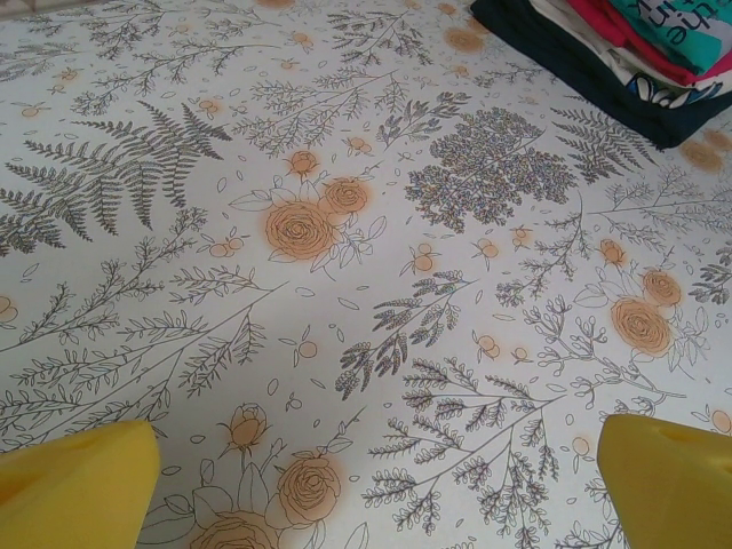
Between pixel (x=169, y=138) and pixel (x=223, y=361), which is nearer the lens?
pixel (x=223, y=361)

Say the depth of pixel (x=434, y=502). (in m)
0.200

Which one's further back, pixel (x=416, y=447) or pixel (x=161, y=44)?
pixel (x=161, y=44)

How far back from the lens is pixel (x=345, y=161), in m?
0.305

